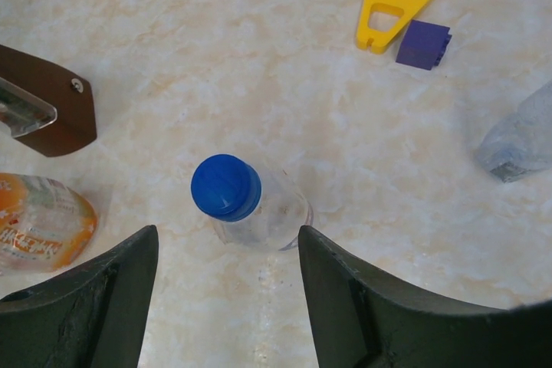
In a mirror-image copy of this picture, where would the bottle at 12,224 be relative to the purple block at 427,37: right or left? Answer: right
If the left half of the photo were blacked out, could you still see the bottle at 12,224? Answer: no
